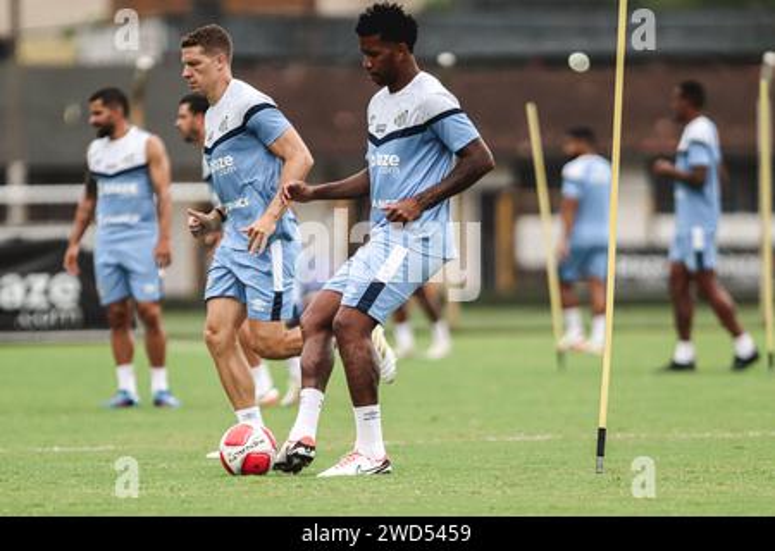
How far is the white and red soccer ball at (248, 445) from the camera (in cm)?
1100.0
